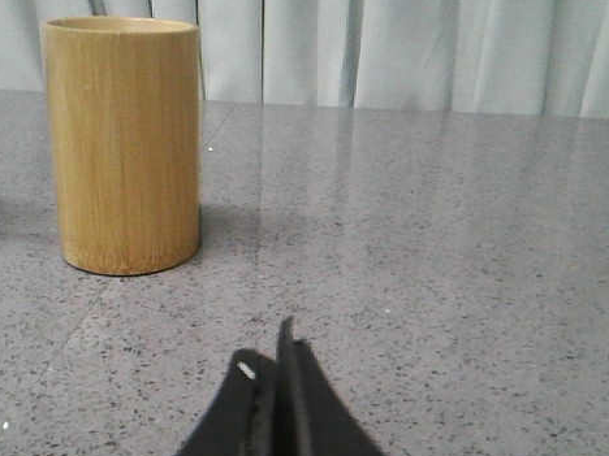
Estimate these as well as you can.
Q: Say which is nearer to the lens: the spot at (x=175, y=173) or the spot at (x=234, y=418).
A: The spot at (x=234, y=418)
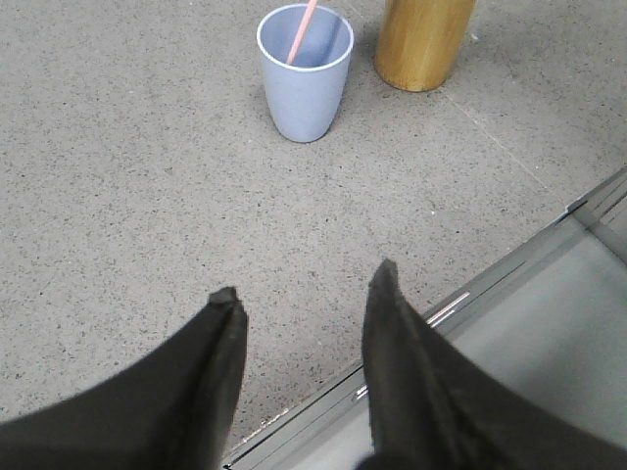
Q: Say which is nearer to the lens: the spot at (x=574, y=61) or the spot at (x=222, y=181).
A: The spot at (x=222, y=181)
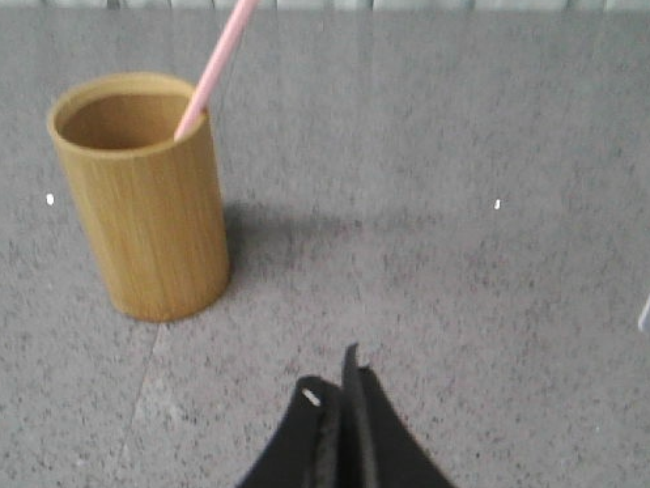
Q: Say which is nearer to the lens: the spot at (x=529, y=400) or the spot at (x=505, y=83).
A: The spot at (x=529, y=400)
